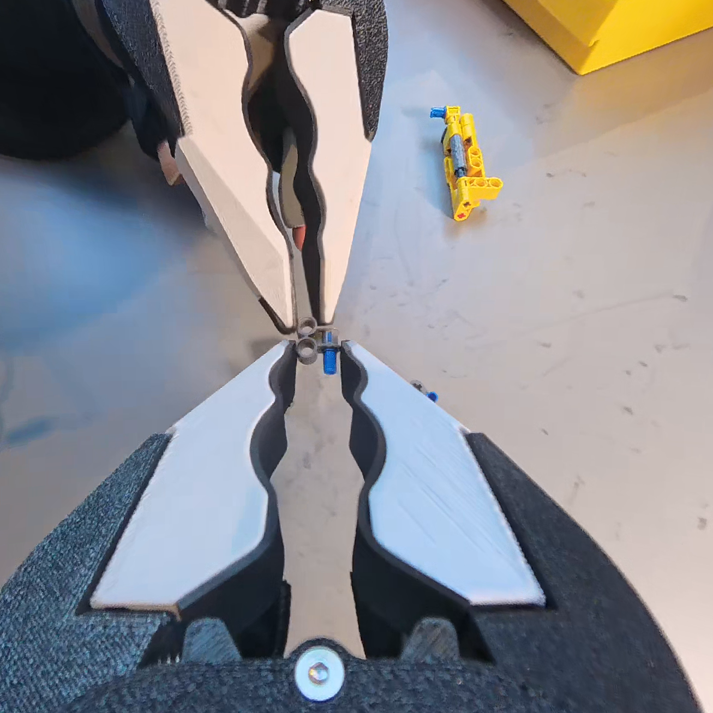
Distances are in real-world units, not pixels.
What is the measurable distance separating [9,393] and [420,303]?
198 mm

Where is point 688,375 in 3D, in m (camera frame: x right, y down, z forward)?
(0.161, 0.011, 0.228)

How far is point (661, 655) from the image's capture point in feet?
0.19

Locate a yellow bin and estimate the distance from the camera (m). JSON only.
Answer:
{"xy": [651, 7], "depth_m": 0.286}

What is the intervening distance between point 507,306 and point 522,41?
213mm

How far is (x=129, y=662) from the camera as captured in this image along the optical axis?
51 mm

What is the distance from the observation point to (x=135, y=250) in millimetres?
226

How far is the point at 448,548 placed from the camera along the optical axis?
0.228ft

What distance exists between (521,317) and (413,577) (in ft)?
0.63

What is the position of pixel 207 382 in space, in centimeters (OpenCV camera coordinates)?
(-7.0, 1.3, 19.9)

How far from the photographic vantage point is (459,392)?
21.1 cm

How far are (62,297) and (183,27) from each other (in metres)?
0.14

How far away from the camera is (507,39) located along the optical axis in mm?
327

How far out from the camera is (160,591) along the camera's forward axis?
60 millimetres

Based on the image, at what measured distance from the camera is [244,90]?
0.14 meters

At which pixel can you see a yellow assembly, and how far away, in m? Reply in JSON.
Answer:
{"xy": [467, 166], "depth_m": 0.256}

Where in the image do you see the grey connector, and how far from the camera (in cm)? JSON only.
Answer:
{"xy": [307, 349], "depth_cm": 15.1}

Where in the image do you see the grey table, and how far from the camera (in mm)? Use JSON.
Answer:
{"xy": [594, 318], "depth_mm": 237}
